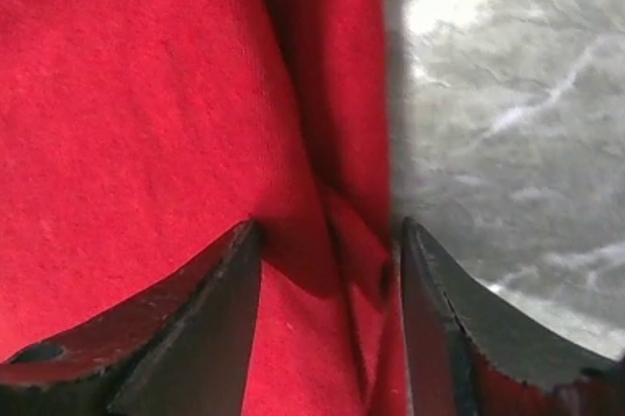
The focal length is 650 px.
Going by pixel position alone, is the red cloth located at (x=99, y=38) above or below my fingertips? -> above
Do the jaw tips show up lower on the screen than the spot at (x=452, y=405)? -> no
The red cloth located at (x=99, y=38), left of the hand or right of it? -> left
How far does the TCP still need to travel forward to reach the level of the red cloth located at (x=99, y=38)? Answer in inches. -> about 1.2 inches
